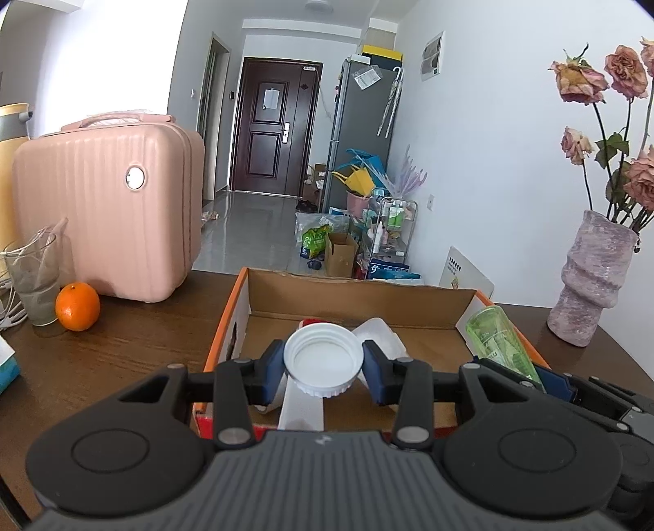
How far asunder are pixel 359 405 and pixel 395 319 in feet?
0.521

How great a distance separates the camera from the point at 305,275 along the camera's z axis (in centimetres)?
37.6

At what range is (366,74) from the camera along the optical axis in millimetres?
2366

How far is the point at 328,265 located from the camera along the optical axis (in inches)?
89.73

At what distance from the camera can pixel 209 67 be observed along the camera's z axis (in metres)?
2.726

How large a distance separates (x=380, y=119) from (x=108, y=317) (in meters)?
2.806

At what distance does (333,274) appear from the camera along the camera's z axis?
222.2cm

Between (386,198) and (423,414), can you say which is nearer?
(423,414)

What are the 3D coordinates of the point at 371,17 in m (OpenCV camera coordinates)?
(0.537, -2.916, 2.566)

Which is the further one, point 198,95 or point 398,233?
point 198,95

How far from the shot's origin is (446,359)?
36.3cm

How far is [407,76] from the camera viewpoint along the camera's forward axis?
224.1cm

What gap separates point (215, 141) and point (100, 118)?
11.838ft

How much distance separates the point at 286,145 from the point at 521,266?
397.7cm

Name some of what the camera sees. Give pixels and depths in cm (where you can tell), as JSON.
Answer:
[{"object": "orange fruit", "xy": [77, 306], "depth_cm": 27.0}, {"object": "pale translucent plastic container", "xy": [377, 333]}, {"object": "clear glass beaker", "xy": [34, 281]}, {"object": "ribbed pink suitcase", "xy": [106, 208], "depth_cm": 29.1}, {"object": "round white ribbed plastic lid", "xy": [323, 358], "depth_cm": 14.0}, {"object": "dark wooden table", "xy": [122, 339], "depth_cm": 29.8}]

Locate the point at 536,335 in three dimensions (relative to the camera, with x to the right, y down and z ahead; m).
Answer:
(0.377, 0.113, 0.440)

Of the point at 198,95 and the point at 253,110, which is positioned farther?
the point at 253,110

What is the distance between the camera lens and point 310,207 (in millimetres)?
3654
